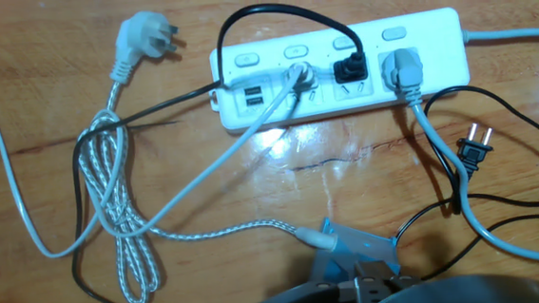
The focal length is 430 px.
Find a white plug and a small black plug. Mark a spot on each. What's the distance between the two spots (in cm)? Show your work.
White plug: pixel (146, 31), depth: about 36.1 cm
Small black plug: pixel (474, 150), depth: about 37.6 cm
Offset across the image: about 29.7 cm
Depth offset = 37.6 - 36.1 = 1.5 cm
Distance = sqrt(offset across the image^2 + depth offset^2) = sqrt(29.7^2 + 1.5^2) = 29.7 cm
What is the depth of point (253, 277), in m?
0.386
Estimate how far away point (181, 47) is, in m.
0.393
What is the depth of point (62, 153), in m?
0.387
